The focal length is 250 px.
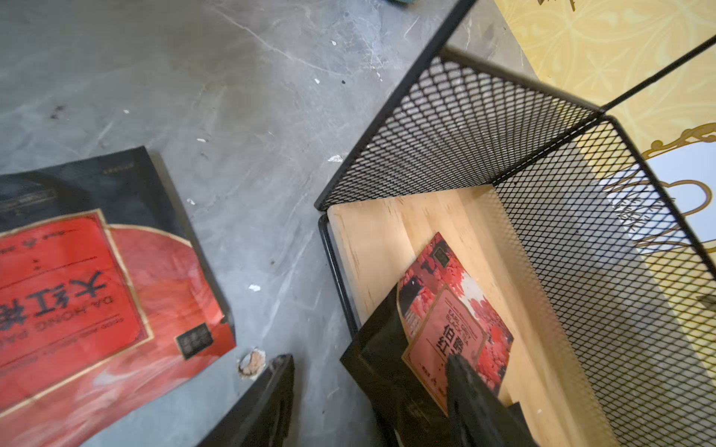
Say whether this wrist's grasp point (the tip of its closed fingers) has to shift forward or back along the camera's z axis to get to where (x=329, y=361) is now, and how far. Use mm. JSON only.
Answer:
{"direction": "forward", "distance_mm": 21}

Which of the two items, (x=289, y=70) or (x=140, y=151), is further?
(x=289, y=70)

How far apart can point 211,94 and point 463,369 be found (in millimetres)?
170

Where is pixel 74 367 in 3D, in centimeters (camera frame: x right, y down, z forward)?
(-9.1, 4.1, 7.9)

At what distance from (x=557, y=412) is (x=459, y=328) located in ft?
0.299

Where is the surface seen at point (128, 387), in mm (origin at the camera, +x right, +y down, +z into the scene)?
(-78, 50, 82)

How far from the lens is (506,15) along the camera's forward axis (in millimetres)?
481

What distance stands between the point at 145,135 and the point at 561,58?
582 mm

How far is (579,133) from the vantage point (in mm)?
173

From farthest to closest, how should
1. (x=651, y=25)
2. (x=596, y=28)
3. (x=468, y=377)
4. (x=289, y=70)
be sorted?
(x=596, y=28) > (x=651, y=25) > (x=289, y=70) > (x=468, y=377)

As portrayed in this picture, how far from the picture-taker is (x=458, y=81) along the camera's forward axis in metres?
0.088

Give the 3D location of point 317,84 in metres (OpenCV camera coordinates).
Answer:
(-0.034, -0.093, 0.178)

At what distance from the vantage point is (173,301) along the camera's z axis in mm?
95

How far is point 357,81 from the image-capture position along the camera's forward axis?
0.660 feet

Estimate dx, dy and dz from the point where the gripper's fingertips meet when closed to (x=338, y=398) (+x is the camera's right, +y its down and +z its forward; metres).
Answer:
(-0.013, 0.021, 0.017)

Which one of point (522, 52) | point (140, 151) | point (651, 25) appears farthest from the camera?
point (522, 52)

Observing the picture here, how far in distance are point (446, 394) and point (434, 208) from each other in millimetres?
100

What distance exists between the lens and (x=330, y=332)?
0.397ft

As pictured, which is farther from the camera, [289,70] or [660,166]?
[660,166]

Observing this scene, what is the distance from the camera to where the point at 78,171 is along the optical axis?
0.096 metres

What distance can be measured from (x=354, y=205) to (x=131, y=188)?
3.80 inches

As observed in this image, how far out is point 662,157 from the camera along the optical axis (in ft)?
1.168

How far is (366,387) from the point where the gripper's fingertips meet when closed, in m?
0.017

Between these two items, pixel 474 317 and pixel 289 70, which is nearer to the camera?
pixel 474 317

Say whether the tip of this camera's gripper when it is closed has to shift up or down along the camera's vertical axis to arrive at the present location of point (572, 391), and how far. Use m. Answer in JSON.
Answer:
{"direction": "down", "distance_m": 0.055}

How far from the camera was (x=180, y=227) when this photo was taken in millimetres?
105

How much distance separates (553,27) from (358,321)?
575 millimetres
